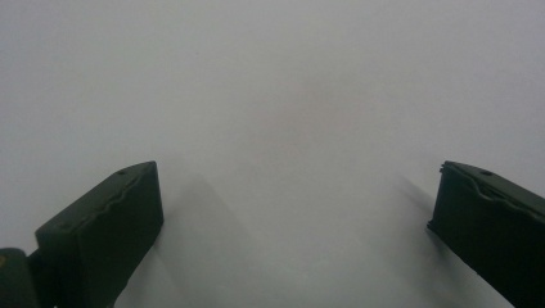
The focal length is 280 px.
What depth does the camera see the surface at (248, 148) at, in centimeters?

Approximately 10.9 centimeters

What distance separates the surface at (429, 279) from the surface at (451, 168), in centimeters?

Approximately 3.8 centimeters

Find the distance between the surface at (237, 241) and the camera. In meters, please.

Approximately 0.094 meters

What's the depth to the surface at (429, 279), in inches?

Approximately 3.5 inches

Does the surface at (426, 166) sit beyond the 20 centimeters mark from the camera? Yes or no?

No

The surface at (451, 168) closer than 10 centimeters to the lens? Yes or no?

Yes

